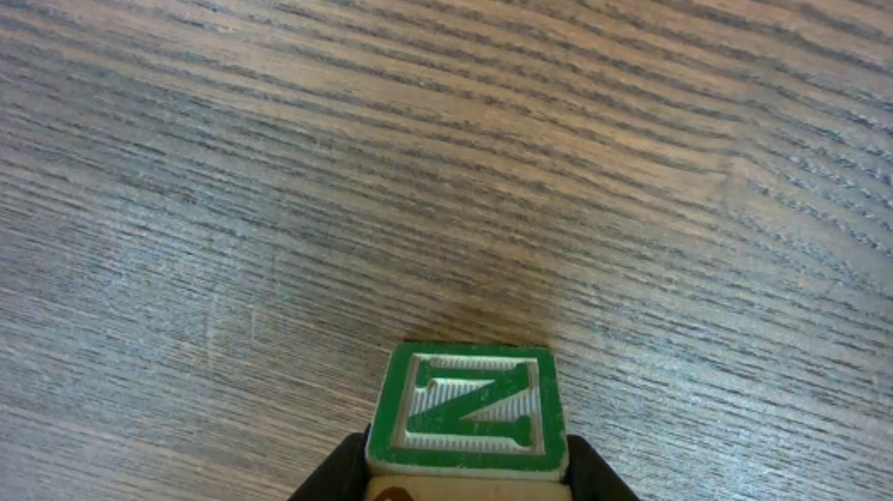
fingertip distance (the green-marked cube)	1.4 cm
